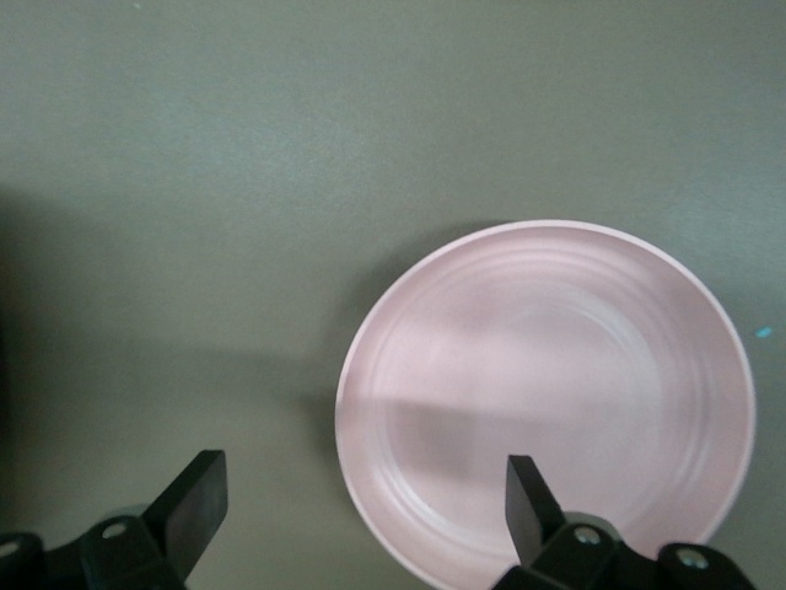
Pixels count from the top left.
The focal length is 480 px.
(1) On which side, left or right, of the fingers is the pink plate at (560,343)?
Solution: right
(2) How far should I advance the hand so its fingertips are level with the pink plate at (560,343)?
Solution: 8.5 cm
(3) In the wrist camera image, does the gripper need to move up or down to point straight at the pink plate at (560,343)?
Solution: up
